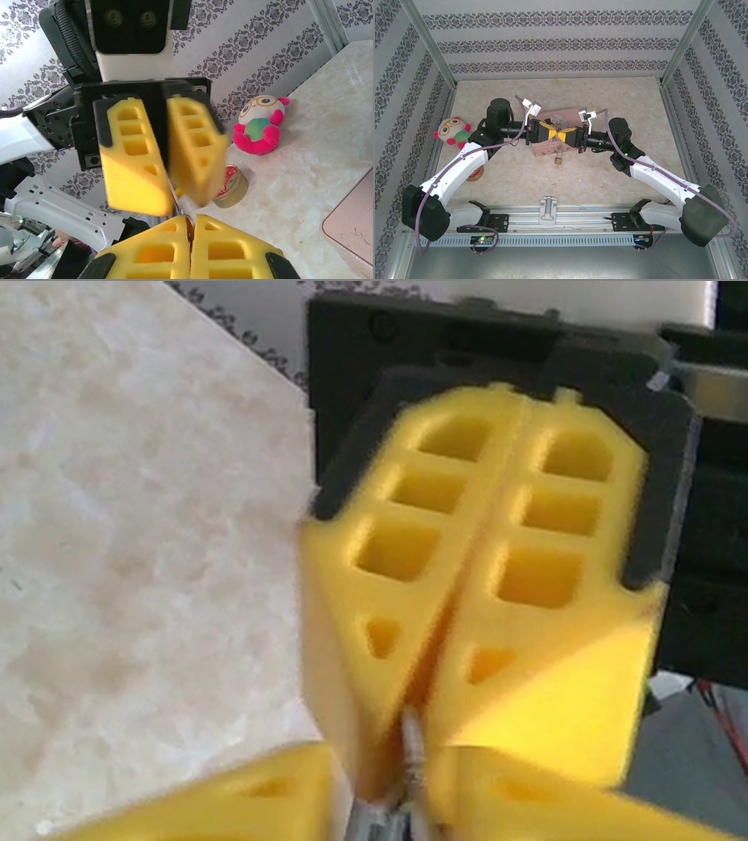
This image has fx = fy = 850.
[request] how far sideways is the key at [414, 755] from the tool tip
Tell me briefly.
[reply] For the key at [414, 755]: 0.002 m to the right.
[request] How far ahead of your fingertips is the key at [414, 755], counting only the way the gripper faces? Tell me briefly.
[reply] Roughly 0.009 m.
